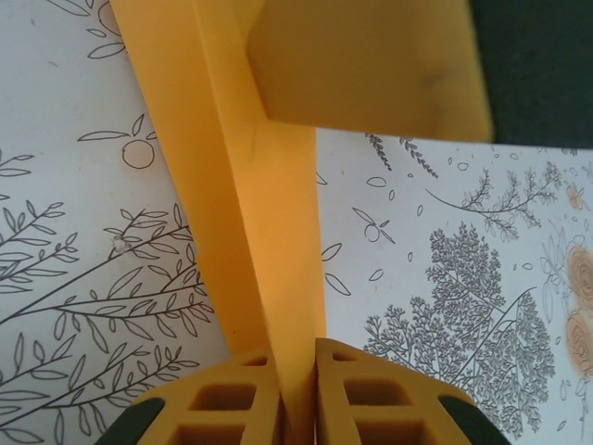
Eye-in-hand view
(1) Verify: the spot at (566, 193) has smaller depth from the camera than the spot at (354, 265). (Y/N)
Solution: N.
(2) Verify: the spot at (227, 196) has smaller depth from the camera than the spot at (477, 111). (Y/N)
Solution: N.
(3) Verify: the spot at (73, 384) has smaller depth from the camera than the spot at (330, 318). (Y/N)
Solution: Y.
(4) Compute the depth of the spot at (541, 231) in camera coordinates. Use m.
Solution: ~0.193 m.
